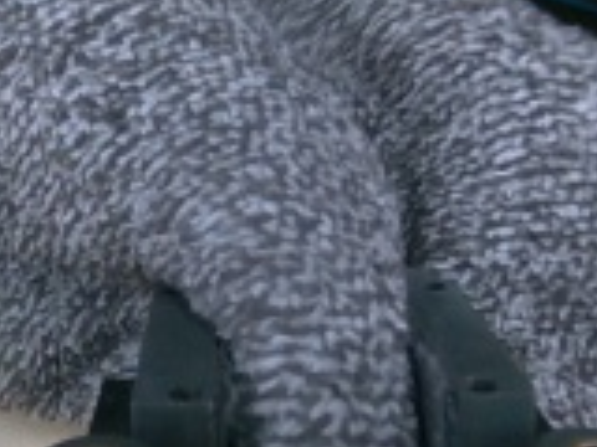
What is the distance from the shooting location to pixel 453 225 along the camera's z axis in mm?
98

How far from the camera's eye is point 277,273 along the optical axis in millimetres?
78

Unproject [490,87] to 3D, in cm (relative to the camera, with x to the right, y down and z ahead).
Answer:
(2.2, -1.5, 9.7)

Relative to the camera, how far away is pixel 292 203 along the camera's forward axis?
8.0 cm

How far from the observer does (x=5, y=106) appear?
82 mm

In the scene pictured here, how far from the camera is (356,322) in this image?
0.253 ft

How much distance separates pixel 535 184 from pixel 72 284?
0.05m

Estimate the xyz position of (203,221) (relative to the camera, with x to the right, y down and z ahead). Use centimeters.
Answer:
(-1.0, 0.0, 8.1)

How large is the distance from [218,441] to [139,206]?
1.02 inches

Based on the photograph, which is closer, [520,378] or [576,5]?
[520,378]

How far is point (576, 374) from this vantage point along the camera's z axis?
100 millimetres

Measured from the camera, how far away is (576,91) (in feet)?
0.32

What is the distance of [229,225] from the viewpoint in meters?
0.08

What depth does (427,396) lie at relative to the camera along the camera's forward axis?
0.08 metres

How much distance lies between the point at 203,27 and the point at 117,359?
38mm

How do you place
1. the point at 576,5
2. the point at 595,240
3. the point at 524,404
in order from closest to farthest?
the point at 524,404
the point at 595,240
the point at 576,5

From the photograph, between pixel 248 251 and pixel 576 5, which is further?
pixel 576 5

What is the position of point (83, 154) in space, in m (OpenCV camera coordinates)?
(-0.022, -0.007, 0.083)

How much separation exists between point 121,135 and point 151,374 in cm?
2.5

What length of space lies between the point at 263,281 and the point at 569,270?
0.04 metres

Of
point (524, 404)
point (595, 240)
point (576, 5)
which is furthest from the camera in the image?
point (576, 5)

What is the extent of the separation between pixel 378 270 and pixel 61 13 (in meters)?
0.04
